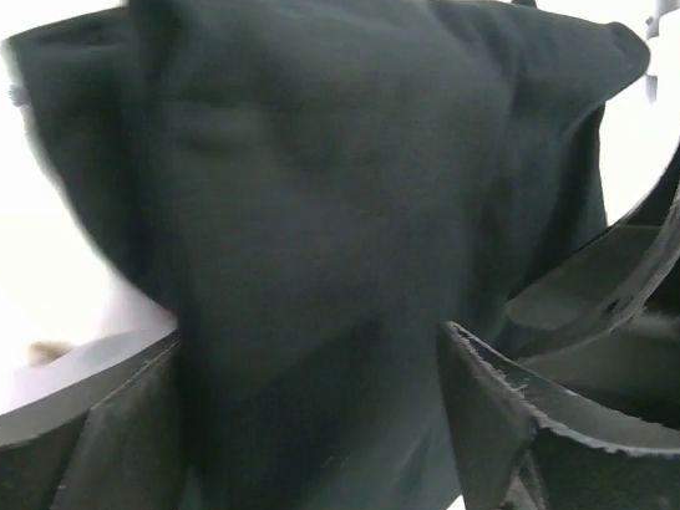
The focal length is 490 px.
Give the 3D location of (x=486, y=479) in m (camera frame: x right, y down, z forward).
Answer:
(0.030, 0.046, 0.099)

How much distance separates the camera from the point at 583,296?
226 mm

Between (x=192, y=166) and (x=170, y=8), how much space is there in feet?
0.105

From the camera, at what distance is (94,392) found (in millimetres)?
91

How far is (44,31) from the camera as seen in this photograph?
0.364ft

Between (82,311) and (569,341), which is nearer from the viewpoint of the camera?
(82,311)

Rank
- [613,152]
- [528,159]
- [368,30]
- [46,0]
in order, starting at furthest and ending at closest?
[613,152], [528,159], [368,30], [46,0]

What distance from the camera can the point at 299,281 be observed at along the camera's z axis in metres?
0.133

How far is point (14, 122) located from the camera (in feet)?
0.367

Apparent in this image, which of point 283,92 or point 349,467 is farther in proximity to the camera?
point 349,467

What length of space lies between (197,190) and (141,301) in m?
0.044

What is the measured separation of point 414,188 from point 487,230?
6.3 cm

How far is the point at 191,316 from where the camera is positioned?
117mm

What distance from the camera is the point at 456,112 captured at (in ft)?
0.551

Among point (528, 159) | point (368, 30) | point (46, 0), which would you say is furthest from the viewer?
point (528, 159)

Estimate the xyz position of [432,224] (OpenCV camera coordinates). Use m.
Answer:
(0.034, -0.011, 0.175)

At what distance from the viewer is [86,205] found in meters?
0.121

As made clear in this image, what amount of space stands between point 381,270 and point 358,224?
20mm

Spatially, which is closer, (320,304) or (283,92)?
(283,92)

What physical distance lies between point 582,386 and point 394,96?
110 millimetres

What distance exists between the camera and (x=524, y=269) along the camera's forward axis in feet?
0.794

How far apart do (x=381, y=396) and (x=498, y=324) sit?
0.098 m

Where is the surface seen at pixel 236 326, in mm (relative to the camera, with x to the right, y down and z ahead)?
(-26, 18, 121)
